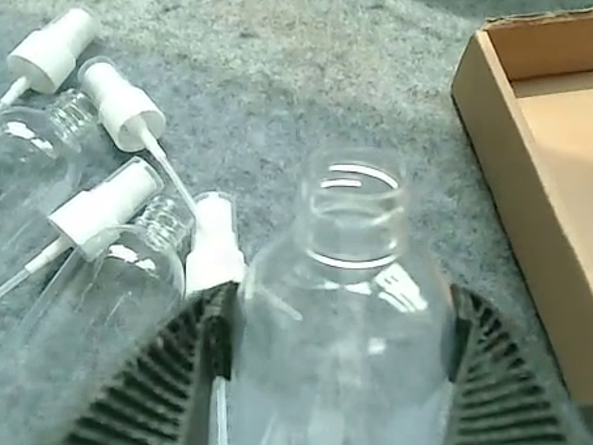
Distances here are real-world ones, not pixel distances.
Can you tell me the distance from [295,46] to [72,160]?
11.7cm

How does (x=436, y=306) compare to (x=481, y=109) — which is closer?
(x=436, y=306)

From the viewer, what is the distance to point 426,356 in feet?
0.370

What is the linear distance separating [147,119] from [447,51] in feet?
0.502

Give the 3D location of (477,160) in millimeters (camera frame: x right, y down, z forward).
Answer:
(83, -29, 268)

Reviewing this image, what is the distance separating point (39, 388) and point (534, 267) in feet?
0.626

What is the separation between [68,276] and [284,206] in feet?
0.293

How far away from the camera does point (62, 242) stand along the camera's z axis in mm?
226

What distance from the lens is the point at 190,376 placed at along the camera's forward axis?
10.0cm

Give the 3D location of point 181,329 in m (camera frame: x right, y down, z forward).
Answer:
(-0.021, 0.019, 0.110)

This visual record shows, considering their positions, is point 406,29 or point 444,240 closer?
point 444,240

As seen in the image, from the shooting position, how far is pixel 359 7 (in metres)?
0.300

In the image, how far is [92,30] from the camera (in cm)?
27.1

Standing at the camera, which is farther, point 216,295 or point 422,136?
point 422,136

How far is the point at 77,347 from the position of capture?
0.223m

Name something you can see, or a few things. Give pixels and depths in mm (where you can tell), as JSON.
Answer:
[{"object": "clear bottle", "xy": [342, 318]}, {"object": "cardboard box", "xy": [563, 227], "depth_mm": 211}]

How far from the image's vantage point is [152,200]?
24.1cm

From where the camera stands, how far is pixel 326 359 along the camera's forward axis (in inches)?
4.51
